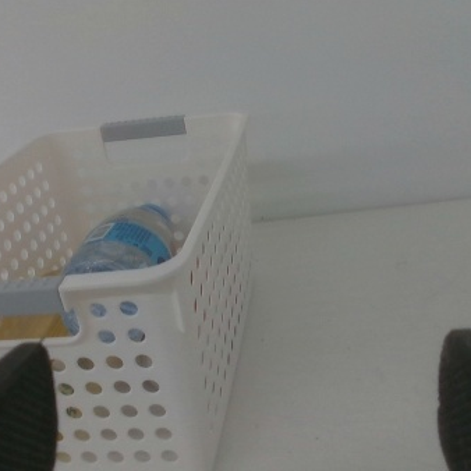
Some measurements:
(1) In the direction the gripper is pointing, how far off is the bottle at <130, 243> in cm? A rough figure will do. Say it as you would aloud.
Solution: Twenty-seven centimetres.
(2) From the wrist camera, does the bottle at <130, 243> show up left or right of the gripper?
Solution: Left.
